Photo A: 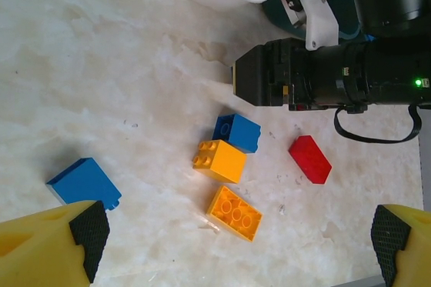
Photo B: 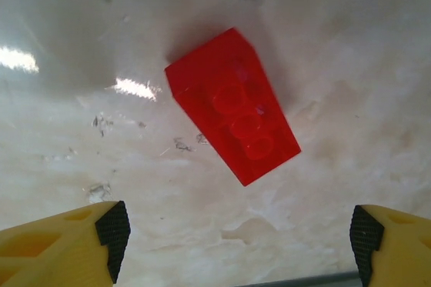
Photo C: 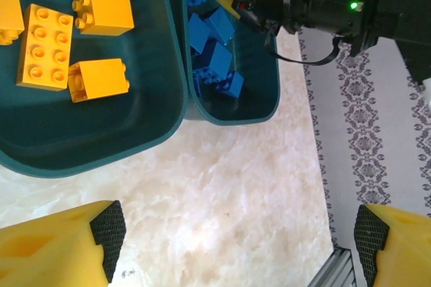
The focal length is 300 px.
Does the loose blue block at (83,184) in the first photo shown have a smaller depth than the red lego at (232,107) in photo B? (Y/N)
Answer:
N
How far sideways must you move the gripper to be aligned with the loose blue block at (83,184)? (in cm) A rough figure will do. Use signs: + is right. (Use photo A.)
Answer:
-11
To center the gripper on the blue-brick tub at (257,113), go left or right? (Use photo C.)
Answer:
right
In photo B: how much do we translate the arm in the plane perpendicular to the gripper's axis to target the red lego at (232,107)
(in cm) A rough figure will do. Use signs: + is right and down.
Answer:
(0, -2)
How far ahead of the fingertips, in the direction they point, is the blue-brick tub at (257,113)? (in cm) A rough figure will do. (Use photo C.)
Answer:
29
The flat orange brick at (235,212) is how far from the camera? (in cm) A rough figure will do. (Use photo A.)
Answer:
31
